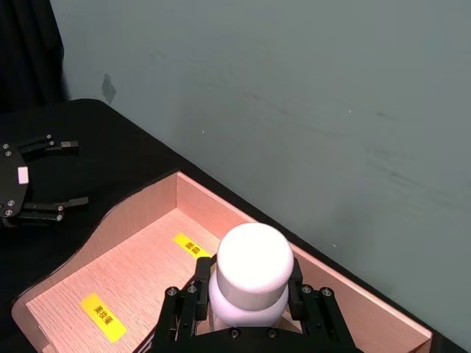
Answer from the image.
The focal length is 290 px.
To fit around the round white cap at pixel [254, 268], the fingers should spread 0.03 metres.
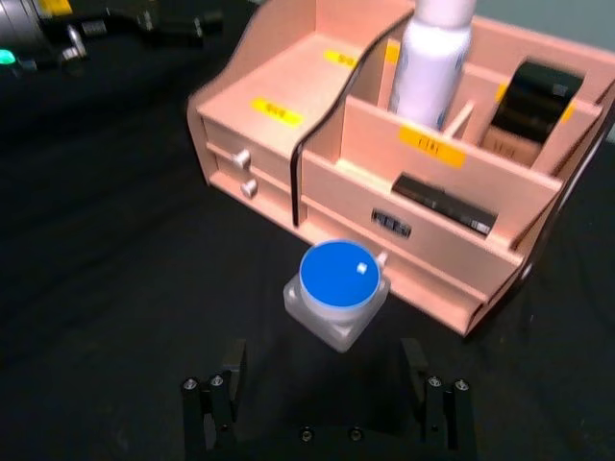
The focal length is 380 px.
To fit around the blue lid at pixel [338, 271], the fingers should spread 0.05 metres.
